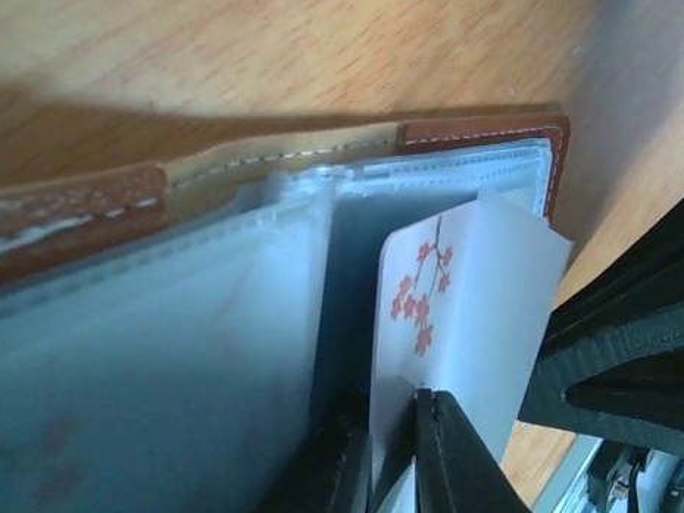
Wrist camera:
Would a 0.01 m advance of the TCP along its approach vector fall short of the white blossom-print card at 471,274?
yes
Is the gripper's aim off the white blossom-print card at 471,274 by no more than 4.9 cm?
yes
